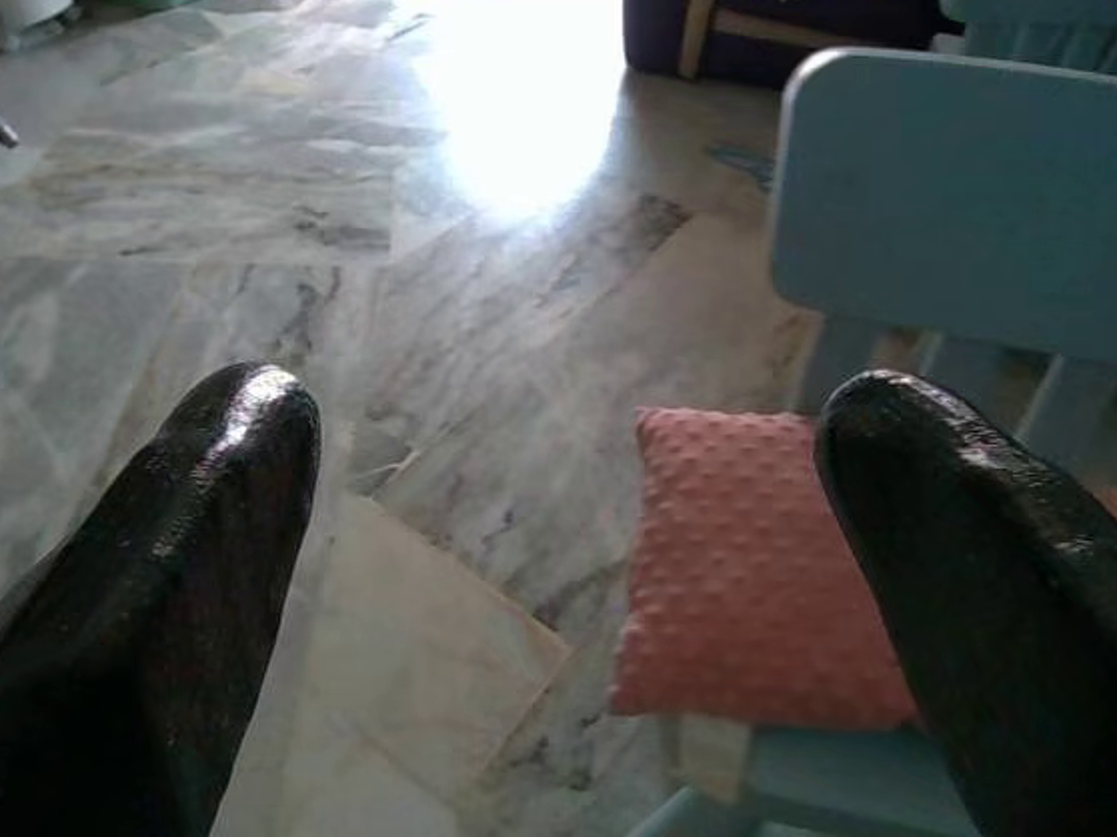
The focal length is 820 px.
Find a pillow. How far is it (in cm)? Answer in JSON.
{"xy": [753, 621], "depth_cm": 54.7}
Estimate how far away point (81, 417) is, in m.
1.090
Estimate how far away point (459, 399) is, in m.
1.166
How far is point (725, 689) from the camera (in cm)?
54.2
